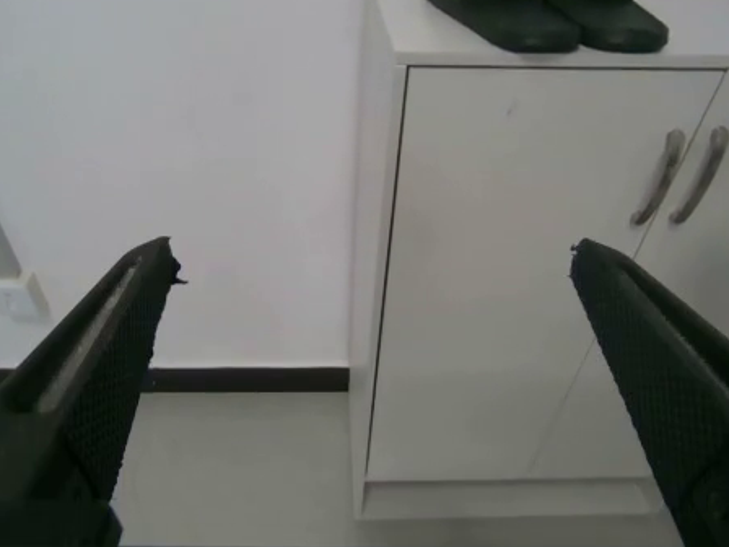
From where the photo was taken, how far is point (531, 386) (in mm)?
574

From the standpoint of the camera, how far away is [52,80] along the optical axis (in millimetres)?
558

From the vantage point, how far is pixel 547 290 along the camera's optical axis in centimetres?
47.9

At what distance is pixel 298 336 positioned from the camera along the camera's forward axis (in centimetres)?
83.6

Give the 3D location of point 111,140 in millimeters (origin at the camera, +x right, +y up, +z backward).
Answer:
(-298, 155, -606)

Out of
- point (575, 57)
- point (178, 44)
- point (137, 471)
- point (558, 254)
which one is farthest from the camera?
point (137, 471)

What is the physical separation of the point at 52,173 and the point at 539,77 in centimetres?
56.3

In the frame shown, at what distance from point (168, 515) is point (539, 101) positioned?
0.726 metres

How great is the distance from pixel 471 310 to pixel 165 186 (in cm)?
40.6

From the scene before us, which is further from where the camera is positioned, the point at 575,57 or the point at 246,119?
the point at 246,119

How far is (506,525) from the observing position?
0.792 m

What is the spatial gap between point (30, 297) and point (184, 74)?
1.312 ft

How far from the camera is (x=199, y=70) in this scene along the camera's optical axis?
0.568m

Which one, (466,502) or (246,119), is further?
(466,502)

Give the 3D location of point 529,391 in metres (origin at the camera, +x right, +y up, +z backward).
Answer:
(0.174, -0.126, -0.579)

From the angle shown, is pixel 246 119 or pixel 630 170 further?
pixel 246 119

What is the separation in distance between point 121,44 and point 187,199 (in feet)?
0.632

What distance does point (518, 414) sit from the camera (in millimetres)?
607

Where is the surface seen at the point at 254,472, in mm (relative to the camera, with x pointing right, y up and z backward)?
(-171, -307, -809)

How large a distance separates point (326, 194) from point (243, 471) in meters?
0.448

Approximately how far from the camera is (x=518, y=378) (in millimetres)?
561

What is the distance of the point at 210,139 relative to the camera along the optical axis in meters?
0.617

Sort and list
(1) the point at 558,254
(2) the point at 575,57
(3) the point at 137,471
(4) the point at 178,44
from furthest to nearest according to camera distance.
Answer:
1. (3) the point at 137,471
2. (4) the point at 178,44
3. (1) the point at 558,254
4. (2) the point at 575,57
